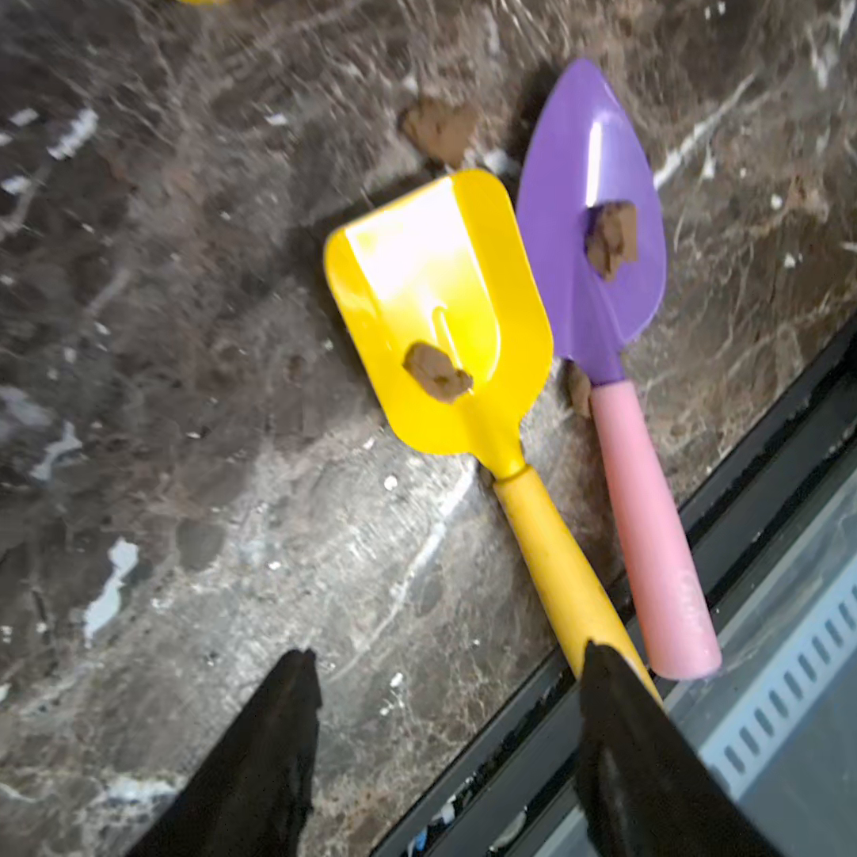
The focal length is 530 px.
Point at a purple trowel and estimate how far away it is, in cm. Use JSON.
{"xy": [588, 165], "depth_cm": 20.5}
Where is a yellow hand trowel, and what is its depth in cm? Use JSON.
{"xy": [430, 277], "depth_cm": 19.1}
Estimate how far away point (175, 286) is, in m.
0.174
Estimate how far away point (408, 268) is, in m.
0.187
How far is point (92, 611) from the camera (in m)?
0.172
